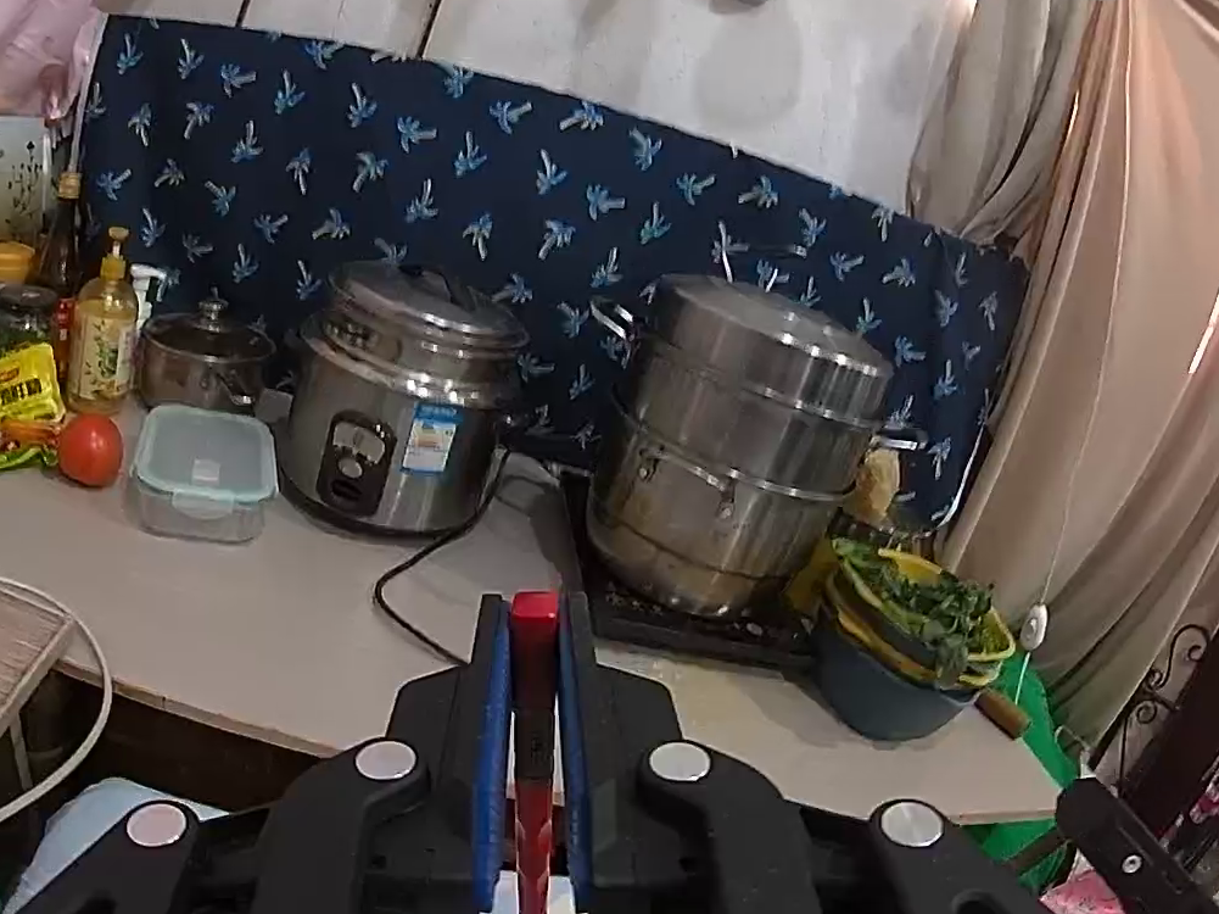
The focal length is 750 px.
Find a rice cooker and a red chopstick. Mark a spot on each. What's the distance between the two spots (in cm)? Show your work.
Rice cooker: at (398, 410), depth: about 73.9 cm
Red chopstick: at (532, 787), depth: about 11.3 cm
Difference in the image plane: about 15.1 cm
Depth difference = 73.9 - 11.3 = 62.6 cm
Distance = sqrt(difference in the image plane^2 + depth difference^2) = sqrt(15.1^2 + 62.6^2) = 64.4 cm
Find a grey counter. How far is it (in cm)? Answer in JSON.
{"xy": [289, 617], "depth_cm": 62.6}
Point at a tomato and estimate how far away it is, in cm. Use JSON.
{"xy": [90, 449], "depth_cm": 67.5}
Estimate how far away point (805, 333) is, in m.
0.67
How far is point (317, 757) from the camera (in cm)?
51.0
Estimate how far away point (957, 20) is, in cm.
100.5
